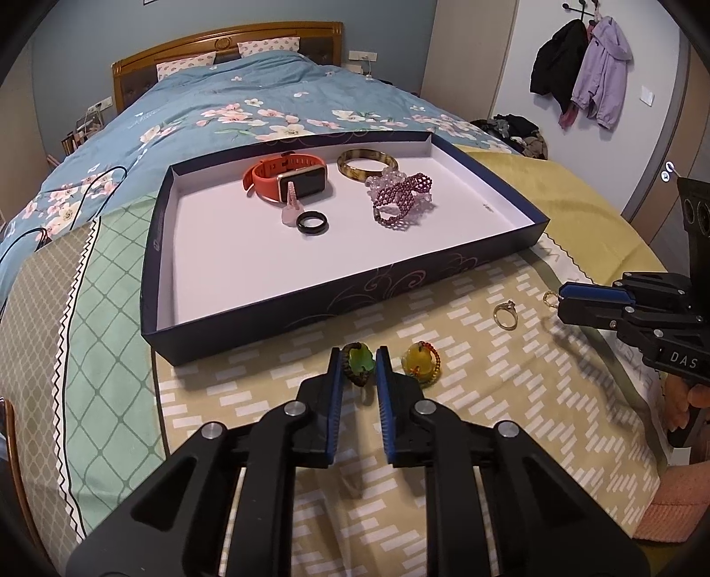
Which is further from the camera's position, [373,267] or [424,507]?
[373,267]

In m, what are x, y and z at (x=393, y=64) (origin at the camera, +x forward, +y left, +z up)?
(1.843, -0.319, 1.987)

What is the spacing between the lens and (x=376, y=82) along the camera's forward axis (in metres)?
1.119

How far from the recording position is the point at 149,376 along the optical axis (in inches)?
4.26

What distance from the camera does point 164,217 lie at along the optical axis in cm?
16.3

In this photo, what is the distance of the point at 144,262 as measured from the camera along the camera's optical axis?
11.5 cm

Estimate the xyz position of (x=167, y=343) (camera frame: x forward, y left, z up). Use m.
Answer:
(0.100, 0.087, -0.026)

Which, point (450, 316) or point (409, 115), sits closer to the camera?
point (450, 316)

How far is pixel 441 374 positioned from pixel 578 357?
115 mm

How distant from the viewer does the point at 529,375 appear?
134 mm

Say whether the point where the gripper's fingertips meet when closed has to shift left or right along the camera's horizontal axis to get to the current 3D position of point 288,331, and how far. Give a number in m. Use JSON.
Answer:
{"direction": "left", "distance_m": 0.036}

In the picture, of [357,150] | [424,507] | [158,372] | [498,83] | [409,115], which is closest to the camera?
[424,507]

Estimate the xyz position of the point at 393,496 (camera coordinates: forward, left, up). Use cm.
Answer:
(9.1, -1.5, -9.0)

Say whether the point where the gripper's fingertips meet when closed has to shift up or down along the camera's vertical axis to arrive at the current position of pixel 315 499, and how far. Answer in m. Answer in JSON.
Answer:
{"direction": "down", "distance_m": 0.054}

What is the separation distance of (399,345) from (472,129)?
93.6 cm

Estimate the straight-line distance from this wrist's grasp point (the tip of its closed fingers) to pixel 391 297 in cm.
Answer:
4.5

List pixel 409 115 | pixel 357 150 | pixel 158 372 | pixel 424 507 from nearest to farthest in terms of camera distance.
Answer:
1. pixel 424 507
2. pixel 158 372
3. pixel 357 150
4. pixel 409 115

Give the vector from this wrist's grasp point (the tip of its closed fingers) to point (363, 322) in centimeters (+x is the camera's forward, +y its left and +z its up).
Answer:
(1.8, -0.3, 1.5)

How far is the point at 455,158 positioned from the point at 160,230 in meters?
0.298

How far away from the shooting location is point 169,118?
53.7 cm

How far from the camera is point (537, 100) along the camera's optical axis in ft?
3.820

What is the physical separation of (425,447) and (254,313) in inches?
3.44

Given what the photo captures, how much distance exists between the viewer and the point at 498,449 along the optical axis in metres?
0.060

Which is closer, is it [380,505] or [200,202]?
[380,505]

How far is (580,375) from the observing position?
0.133 m

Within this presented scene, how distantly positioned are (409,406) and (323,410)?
0.028m

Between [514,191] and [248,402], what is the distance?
0.272 metres
